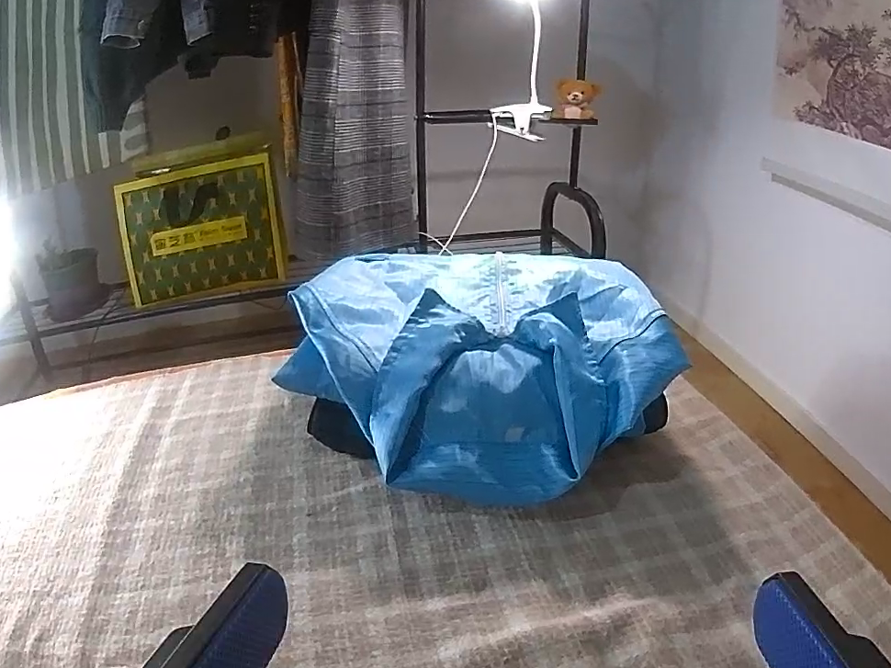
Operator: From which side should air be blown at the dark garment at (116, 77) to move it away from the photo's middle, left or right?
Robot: right
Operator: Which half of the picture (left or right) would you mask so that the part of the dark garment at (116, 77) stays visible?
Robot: right
